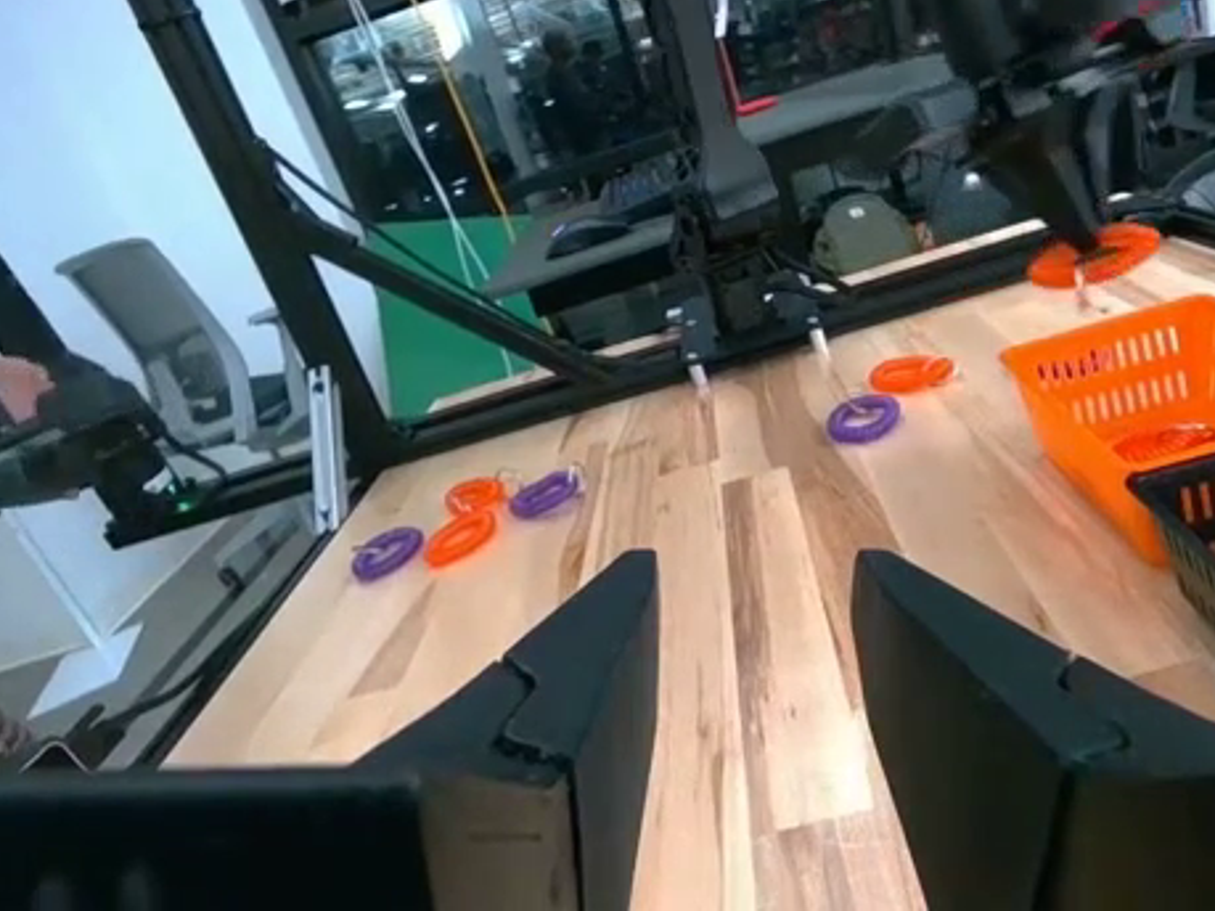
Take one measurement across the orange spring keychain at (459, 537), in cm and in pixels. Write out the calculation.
Physical span ≈ 5.1 cm
Edges: (427, 557), (493, 517)
Span in the image = √((493 - 427)² + (557 - 517)²) = 77 px
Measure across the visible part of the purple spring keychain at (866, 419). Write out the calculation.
Physical span ≈ 4.6 cm
Edges: (829, 419), (898, 419)
Span in the image = 898 - 829 = 69 px
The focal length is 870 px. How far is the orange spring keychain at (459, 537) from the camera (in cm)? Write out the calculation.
Distance = focal length × physical span / span in the image = 870 × 5.1 / 77 = 57.6 cm
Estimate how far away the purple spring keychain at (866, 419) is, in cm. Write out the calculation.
Distance = focal length × physical span / span in the image = 870 × 4.6 / 69 = 58.0 cm
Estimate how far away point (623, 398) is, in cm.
75.7
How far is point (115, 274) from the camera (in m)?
2.32
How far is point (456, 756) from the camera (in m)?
0.06
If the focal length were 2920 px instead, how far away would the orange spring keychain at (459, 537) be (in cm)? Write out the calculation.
Distance = focal length × physical span / span in the image = 2920 × 5.1 / 77 = 193.4 cm
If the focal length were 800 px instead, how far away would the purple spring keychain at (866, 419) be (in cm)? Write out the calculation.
Distance = focal length × physical span / span in the image = 800 × 4.6 / 69 = 53.3 cm
